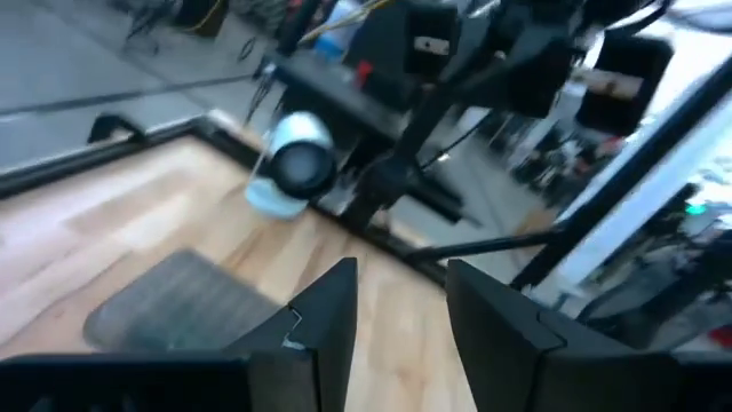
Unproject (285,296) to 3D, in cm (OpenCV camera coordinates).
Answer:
(-11.0, 11.3, 48.5)

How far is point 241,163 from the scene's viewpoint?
70.5 centimetres

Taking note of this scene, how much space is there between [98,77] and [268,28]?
2513 millimetres

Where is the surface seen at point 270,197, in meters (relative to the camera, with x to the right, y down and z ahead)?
(-0.172, -0.023, 0.646)

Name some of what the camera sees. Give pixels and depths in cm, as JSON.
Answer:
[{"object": "lid", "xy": [182, 303], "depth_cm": 39.2}]

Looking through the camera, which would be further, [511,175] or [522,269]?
[511,175]

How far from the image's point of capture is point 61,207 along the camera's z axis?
41.4 cm

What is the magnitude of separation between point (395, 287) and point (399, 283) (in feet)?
0.08

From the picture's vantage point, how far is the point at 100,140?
53.0 cm

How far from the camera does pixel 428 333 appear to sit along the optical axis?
1.974ft

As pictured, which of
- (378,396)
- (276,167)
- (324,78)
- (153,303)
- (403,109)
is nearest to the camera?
(153,303)

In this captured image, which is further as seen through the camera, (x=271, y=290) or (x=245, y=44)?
(x=245, y=44)

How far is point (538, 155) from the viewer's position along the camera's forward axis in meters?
4.49

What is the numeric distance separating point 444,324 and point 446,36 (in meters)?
0.50

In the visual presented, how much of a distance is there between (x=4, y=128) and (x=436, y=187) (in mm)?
1898

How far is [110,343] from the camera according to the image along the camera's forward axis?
1.065 feet

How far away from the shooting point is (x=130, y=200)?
1.573 ft

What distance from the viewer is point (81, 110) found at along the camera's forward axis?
199.8 centimetres
